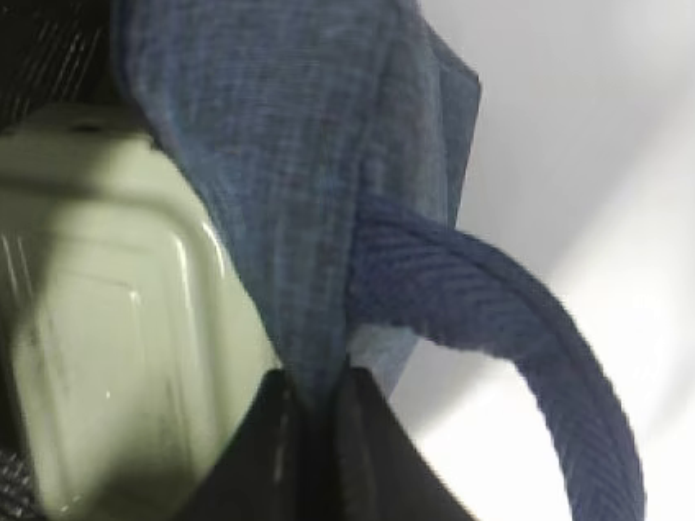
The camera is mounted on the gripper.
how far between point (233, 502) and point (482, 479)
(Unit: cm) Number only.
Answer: 22.9
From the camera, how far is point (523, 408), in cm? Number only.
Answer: 29.1
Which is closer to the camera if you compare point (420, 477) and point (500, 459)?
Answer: point (420, 477)
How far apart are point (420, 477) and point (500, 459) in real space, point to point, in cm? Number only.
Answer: 21.7
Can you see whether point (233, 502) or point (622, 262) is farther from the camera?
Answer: point (622, 262)
